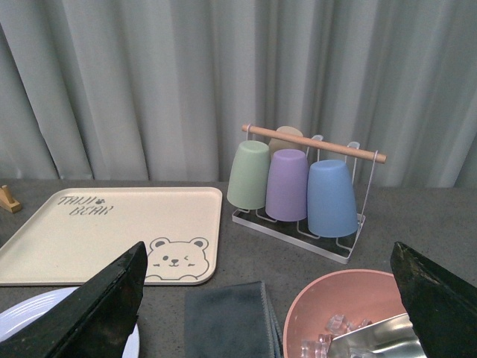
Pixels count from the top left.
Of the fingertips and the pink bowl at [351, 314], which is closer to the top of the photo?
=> The fingertips.
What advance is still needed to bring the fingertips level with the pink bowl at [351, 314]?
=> 15.9 centimetres.
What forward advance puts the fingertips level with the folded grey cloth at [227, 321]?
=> 17.1 centimetres.
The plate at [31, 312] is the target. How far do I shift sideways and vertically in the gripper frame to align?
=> 28.5 centimetres left, then 27.5 centimetres down.
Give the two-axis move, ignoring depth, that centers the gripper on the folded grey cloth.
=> 2.4 centimetres left, then 28.6 centimetres down.
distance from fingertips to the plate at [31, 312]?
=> 43.4 centimetres.
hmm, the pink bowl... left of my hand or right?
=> Right.
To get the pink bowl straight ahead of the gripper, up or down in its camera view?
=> Down.
